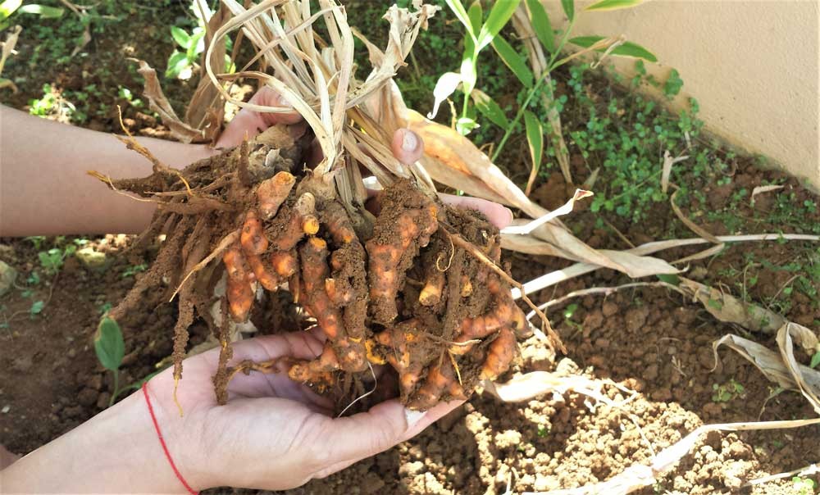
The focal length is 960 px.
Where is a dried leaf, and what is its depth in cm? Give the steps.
Position in the image: (733, 308)
Edge pixels: (681, 285), (779, 328)
Size in the image = sqrt((779 - 681)^2 + (328 - 285)^2) = 107 px
Real size: about 8.0 cm
Distance from the camera = focal length * real size / size in the image = 960 * 8.0 / 107 = 71.8 cm
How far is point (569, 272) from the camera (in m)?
0.73
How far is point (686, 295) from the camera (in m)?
0.74
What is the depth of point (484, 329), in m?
0.61
